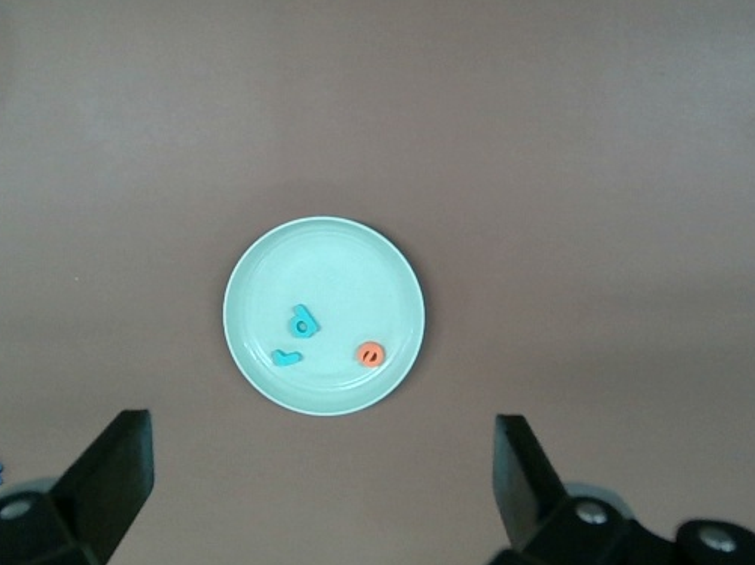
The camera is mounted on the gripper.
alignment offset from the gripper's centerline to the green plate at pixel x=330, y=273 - 22 mm to the left and 48 mm down
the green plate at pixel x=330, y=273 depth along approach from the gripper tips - 422 mm
